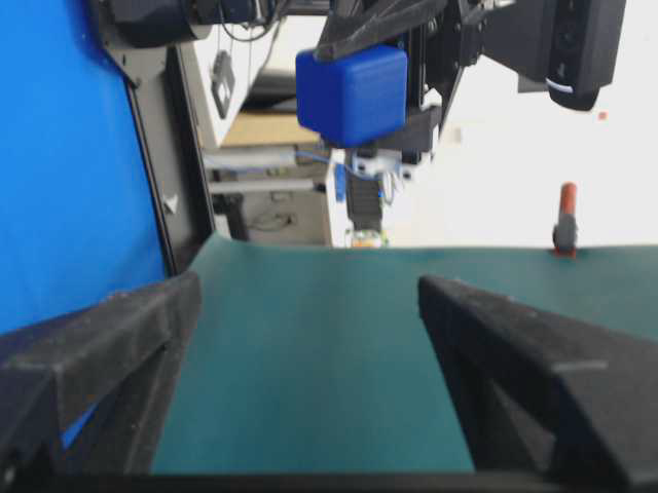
the surface at 296,153 compared to the surface at 104,124, nearer: The surface at 104,124.
3D dist the surface at 184,321 to the surface at 296,153: 198.8 centimeters.
the surface at 184,321 distance to camera: 14.3 centimeters.
